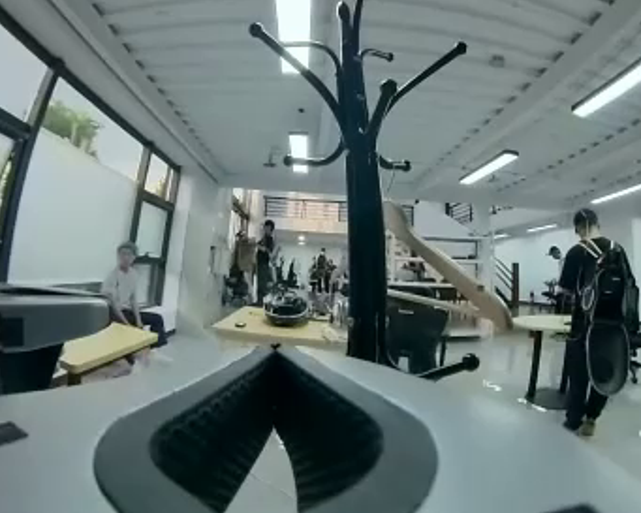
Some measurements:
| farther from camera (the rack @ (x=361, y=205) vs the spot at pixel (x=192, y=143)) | The spot at pixel (x=192, y=143) |
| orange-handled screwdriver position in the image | Not in frame |
